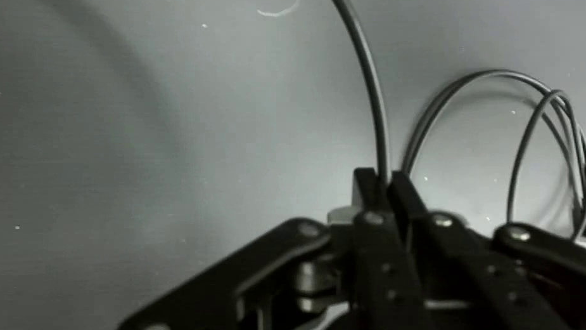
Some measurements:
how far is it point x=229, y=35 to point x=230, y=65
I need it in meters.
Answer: About 0.018 meters.
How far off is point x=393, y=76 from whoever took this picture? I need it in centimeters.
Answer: About 31.5 centimeters.
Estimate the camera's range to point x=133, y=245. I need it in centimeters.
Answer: About 26.1 centimeters.
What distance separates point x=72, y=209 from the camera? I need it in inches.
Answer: About 9.8 inches.
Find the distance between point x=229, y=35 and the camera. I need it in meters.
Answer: About 0.274 meters.
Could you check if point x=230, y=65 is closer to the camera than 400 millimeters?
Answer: Yes.
